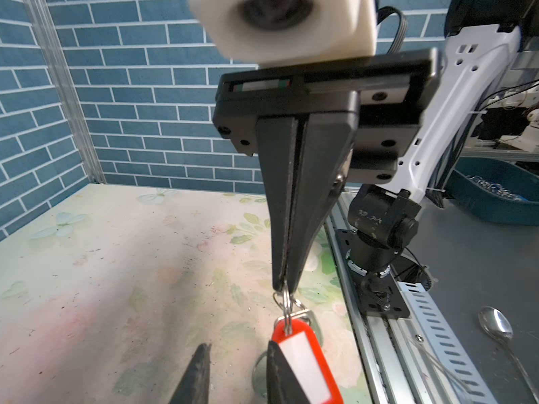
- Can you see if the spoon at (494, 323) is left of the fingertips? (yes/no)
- No.
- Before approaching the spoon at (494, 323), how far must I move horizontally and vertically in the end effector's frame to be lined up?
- Right: 362 mm, down: 179 mm.
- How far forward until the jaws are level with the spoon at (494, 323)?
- Approx. 157 mm.
